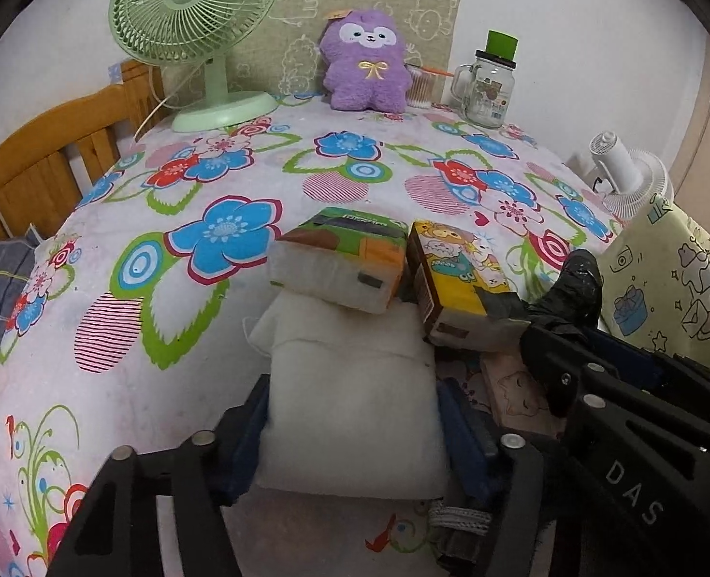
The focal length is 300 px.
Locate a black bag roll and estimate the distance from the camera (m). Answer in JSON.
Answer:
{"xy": [580, 279], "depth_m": 0.128}

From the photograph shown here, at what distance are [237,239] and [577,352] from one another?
0.199 metres

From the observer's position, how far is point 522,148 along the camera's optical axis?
0.393 metres

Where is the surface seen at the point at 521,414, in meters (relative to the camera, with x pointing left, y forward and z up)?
(-0.076, 0.111, -0.057)

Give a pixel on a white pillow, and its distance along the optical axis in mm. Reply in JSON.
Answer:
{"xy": [352, 400], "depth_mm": 94}

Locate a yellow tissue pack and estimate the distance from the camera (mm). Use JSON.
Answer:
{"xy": [458, 279], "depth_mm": 128}

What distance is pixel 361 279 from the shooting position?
11.4 cm

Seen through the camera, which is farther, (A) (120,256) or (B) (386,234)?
(A) (120,256)

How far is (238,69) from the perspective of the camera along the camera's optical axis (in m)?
0.414

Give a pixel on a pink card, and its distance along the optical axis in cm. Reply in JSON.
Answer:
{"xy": [516, 391], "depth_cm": 12.0}

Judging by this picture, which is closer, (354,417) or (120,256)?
(354,417)

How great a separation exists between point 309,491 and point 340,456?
0.056ft

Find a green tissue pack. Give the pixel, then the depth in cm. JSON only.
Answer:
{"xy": [342, 261], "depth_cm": 11.4}

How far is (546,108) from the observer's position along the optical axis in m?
0.523

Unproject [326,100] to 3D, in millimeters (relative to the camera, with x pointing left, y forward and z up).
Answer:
(49, 443, 329)

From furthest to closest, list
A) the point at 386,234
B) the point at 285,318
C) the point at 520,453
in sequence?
the point at 386,234 → the point at 285,318 → the point at 520,453

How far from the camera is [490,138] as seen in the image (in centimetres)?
39.2

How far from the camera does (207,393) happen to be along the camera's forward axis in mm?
118

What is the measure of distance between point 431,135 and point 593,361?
0.357m

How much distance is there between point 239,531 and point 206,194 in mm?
238

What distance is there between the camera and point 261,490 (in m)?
0.094

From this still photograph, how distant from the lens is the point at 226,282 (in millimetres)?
161
